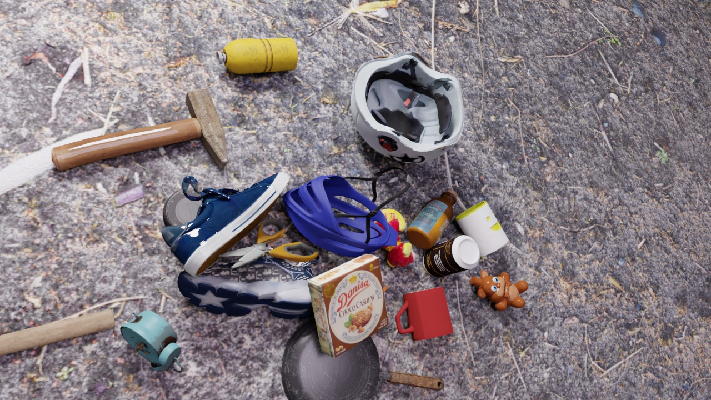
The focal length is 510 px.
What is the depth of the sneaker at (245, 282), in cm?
94.2
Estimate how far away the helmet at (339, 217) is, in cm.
98.7
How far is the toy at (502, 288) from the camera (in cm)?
117.9
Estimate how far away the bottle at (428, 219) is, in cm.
115.8
